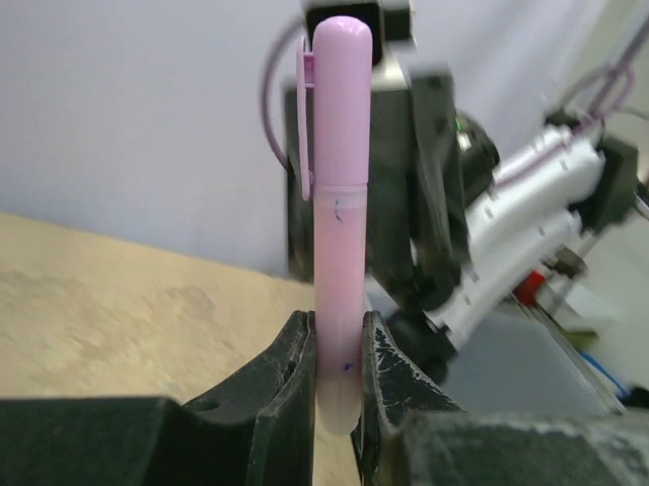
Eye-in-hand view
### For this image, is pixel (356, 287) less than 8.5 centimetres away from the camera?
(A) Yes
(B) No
B

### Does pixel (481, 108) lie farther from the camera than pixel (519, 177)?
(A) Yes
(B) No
A

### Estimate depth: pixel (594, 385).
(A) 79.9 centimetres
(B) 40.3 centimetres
A

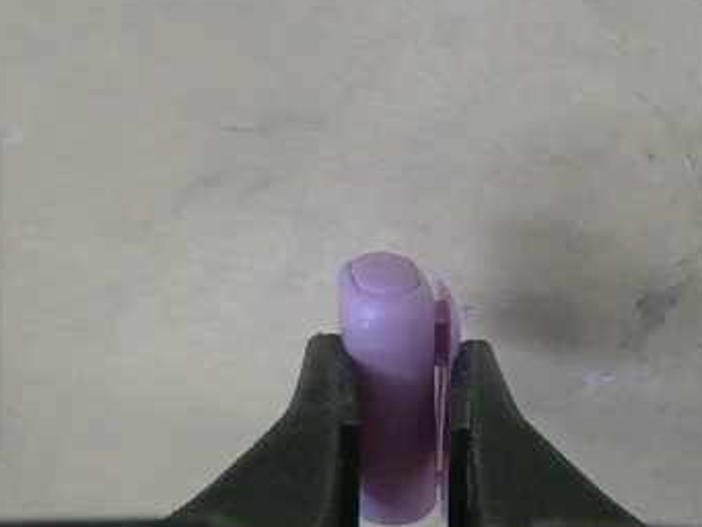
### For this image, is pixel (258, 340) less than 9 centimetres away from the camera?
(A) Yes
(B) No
B

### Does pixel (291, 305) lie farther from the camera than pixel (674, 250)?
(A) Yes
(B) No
A

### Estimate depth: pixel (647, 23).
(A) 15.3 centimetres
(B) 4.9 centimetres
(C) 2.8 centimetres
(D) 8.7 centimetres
A

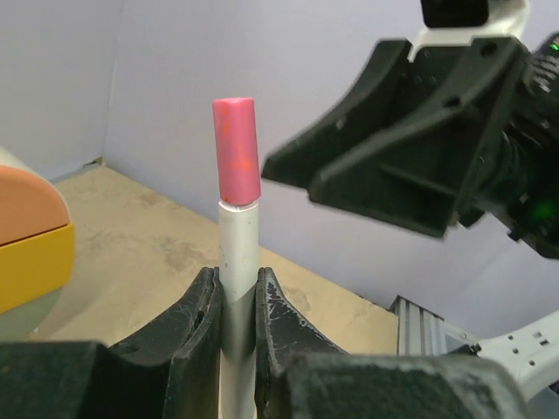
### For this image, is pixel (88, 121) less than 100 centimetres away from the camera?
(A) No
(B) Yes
B

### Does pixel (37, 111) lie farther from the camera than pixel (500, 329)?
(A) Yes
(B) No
B

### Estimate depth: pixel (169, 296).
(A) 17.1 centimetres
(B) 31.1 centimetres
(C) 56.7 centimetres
C

